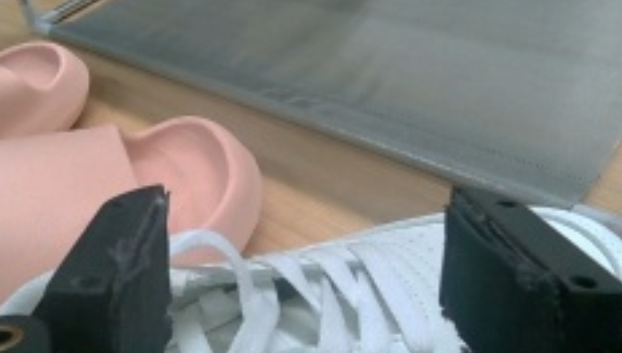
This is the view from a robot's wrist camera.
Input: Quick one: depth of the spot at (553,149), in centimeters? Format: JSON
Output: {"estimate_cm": 31.0}
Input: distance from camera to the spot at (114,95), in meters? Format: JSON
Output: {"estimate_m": 0.402}
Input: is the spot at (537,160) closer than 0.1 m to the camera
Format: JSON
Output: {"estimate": false}
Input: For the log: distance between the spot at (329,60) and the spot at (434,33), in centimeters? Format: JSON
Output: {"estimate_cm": 7.4}
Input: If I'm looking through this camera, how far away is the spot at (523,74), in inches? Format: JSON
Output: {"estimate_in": 14.2}
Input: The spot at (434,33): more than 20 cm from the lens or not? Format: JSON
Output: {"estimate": true}
